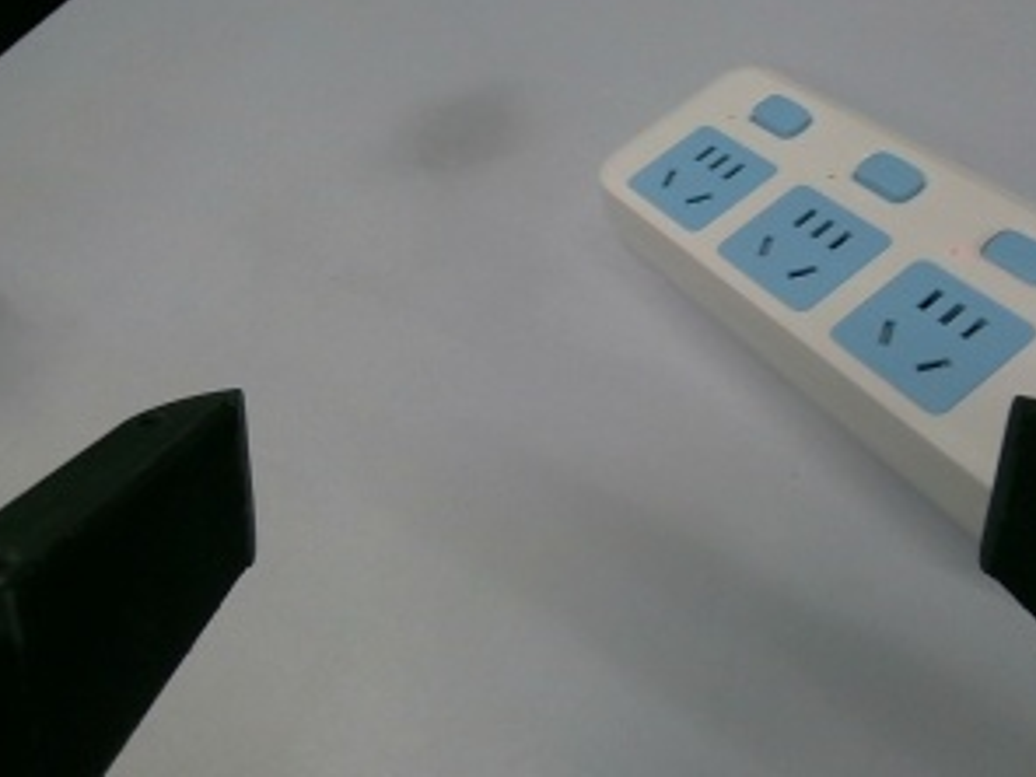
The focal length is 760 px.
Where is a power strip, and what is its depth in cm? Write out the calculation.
Pixel: (918, 295)
Opposite edges: (859, 435), (989, 182)
Span in pixels = √((989 − 859)² + (435 − 182)²) = 284 px
True span ≈ 7.7 cm
Depth = focal length × true span ÷ span in pixels = 760 × 7.7 ÷ 284 = 20.6 cm
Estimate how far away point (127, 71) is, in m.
0.458
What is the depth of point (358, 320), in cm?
28.3
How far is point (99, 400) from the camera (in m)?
0.303
